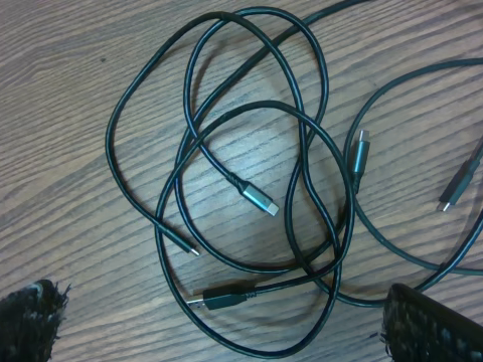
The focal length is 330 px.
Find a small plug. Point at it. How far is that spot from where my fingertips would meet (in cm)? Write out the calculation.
Where the fingertips would meet: pixel (226, 299), depth ≈ 9.5 cm
Small plug: pixel (459, 182), depth ≈ 21.7 cm
Ahead = object depth - fingertip depth = 21.7 - 9.5 = 12.2 cm
Right of the fingertips ≈ 15.5 cm
Down from the fingertips ≈ -3.3 cm
Distance = sqrt(ahead^2 + right^2 + down^2) = sqrt(12.2^2 + 15.5^2 + (-3.3)^2) = 20.0 cm
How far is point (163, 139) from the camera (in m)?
0.248
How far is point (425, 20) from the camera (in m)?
0.230
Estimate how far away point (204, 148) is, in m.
0.239
